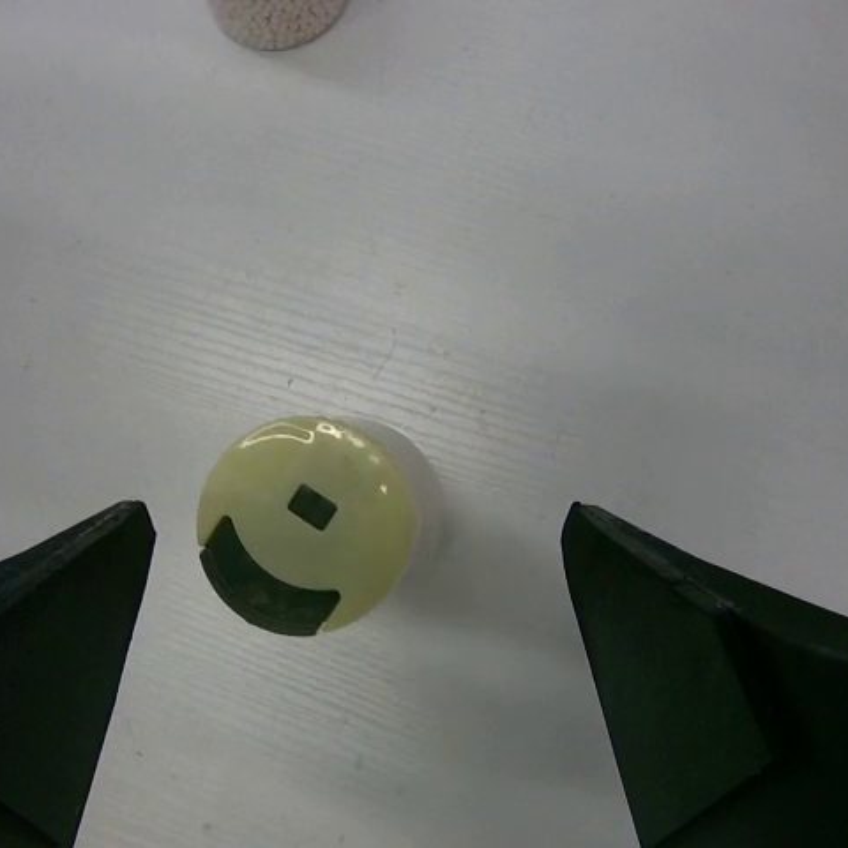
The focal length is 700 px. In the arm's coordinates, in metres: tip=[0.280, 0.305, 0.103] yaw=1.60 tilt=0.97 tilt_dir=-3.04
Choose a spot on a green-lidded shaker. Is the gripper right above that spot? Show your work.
Green-lidded shaker: at (308, 525)
Spot straight below the gripper: (352, 518)
Error right in the picture ≈ -0.009 m
Error up in the picture ≈ -0.002 m
Picture right, in the arm's axes = (cos(yaw), sin(yaw)) = (cos(1.60), sin(1.60)) = (-0.029, 1.000)
Picture up, in the arm's axes = (-sin(yaw), cos(yaw)) = (-1.000, -0.029)
Move = error right · picture right + error up · picture up = -0.009 · (-0.029, 1.000) + (-0.002) · (-1.000, -0.029) = (0.002, -0.009) m
Goal = tip + move = (0.280, 0.305) + (0.002, -0.009) = (0.282, 0.296) m
Distance to move = √(0.002² + (-0.009)²) = 0.009 m
Lined up (within 0.02 m)? 0.009 < 0.02, so yes
